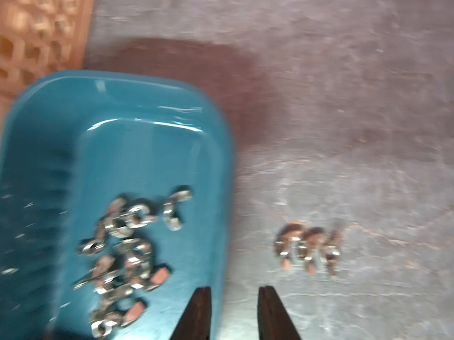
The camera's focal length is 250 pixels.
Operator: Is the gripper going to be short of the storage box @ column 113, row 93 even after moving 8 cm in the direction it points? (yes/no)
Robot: yes
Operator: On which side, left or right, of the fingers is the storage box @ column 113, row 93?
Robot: Measured against the claw, the storage box @ column 113, row 93 lies left.
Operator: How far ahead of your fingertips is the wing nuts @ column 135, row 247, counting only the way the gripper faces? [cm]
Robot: For the fingertips to be even with the wing nuts @ column 135, row 247, the arm must advance 9.6 cm.
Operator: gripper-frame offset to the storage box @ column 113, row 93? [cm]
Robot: In the end effector's own frame, reaching the storage box @ column 113, row 93 takes a move of 9.4 cm to the left, 4.8 cm up and 13.1 cm forward.
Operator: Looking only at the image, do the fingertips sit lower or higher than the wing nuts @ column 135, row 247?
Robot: The fingertips are lower in the image.
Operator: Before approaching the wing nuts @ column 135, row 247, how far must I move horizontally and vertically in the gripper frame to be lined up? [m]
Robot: To line the gripper up with the wing nuts @ column 135, row 247 in its own frame, it should move 0.084 m to the left and 0.068 m down.
